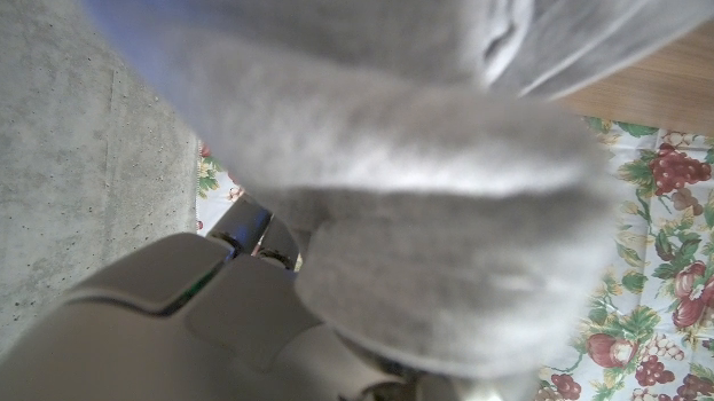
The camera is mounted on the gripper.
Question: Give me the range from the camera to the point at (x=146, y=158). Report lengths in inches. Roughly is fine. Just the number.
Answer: 16

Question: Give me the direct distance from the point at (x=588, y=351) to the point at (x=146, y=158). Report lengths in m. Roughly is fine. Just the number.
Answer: 0.84

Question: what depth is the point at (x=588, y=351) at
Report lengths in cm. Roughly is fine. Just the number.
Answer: 47

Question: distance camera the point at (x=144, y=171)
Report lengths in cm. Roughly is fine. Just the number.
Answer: 41

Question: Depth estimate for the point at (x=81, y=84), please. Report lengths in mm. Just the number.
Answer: 310

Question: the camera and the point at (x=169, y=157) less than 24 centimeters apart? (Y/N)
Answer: N

